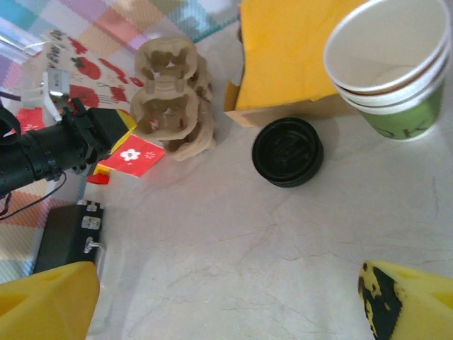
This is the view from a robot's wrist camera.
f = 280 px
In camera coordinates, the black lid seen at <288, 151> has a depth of 14.8 inches.
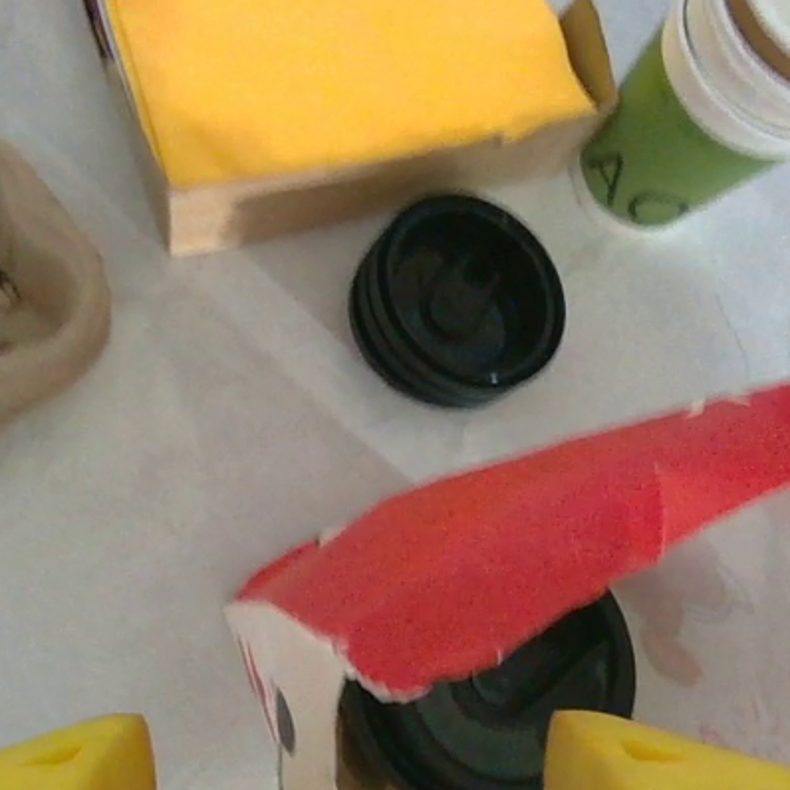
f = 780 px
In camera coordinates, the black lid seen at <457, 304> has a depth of 13.5 inches.
